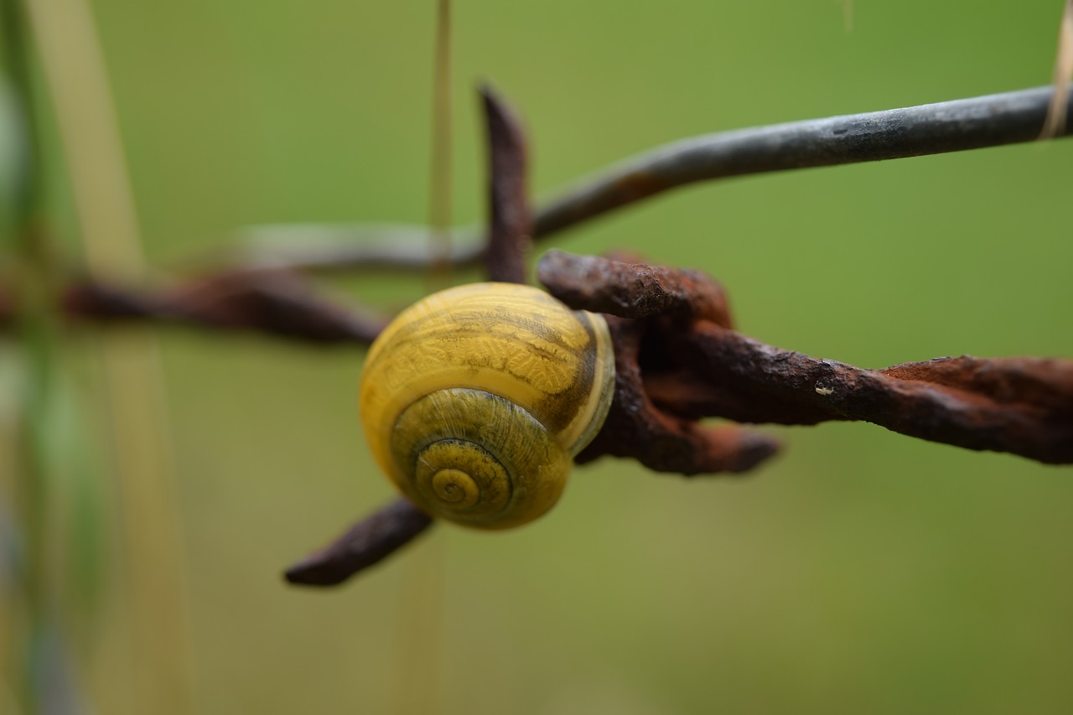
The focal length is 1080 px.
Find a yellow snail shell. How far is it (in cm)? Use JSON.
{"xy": [486, 400], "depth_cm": 8.0}
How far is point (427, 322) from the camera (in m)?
0.082
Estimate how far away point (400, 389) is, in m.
0.083
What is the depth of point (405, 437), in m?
0.083
